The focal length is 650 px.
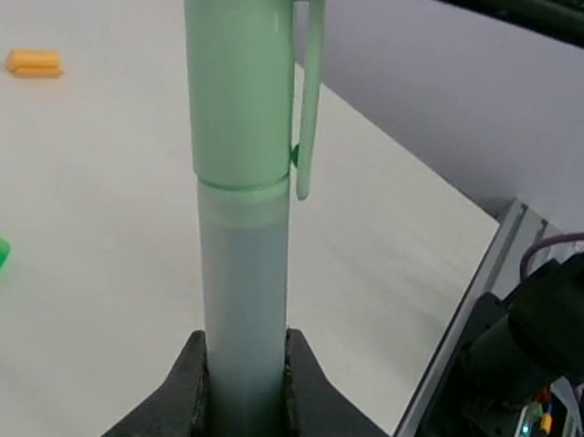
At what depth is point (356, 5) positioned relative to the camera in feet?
2.53

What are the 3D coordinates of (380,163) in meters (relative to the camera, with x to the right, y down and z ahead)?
(0.095, -0.058, 0.710)

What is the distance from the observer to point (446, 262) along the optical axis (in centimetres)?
64.4

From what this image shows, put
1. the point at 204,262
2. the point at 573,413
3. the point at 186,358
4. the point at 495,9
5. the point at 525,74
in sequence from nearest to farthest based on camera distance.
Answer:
the point at 495,9
the point at 204,262
the point at 186,358
the point at 573,413
the point at 525,74

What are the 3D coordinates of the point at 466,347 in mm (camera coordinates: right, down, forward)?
(146, 109, 544)

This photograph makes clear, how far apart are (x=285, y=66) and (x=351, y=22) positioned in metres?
0.73

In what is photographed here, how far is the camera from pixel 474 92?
760 mm

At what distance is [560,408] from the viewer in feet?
1.89

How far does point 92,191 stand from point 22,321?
13.1 cm

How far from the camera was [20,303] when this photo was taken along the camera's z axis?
39.5cm

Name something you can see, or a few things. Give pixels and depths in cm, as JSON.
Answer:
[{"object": "pale green clip cap", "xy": [237, 64], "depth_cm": 8.4}, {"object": "pale grey-green stubby marker", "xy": [244, 285], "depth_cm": 10.2}]

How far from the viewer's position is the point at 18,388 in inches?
14.12

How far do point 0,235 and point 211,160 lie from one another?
1.238ft

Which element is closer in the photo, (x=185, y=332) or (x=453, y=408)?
(x=185, y=332)

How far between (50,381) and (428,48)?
0.57 meters

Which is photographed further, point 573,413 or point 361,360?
point 573,413

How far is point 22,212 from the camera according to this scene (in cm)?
44.2

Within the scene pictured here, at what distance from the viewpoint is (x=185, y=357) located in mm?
124
